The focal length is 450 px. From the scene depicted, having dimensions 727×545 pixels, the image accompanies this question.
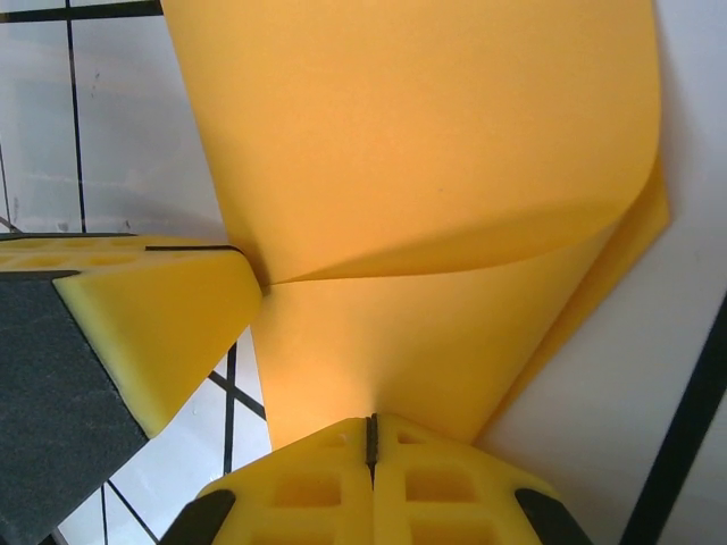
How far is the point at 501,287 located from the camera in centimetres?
7.3

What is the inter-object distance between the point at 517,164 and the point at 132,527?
0.759 ft

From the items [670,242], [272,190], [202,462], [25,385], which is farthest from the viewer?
[202,462]

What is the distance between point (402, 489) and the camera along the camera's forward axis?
0.064 metres

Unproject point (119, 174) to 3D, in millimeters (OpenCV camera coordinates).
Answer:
(-82, -35, 151)

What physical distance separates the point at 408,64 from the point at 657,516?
80 mm

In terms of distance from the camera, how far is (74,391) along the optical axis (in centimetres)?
8.1

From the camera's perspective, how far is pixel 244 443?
132 millimetres

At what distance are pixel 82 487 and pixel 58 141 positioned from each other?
15.1cm

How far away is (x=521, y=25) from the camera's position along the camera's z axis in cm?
6.3

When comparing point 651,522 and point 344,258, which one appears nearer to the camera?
point 651,522

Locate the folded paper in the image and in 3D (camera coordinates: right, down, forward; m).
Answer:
[420, 148], at (0.010, -0.022, 0.077)

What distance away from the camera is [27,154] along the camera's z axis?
0.205 meters

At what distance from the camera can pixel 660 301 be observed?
60 mm

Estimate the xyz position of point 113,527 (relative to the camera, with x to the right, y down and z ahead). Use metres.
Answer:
(-0.126, 0.126, 0.223)

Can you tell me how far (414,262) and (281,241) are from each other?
36mm

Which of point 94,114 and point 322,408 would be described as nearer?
point 322,408

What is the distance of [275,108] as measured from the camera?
0.097 meters
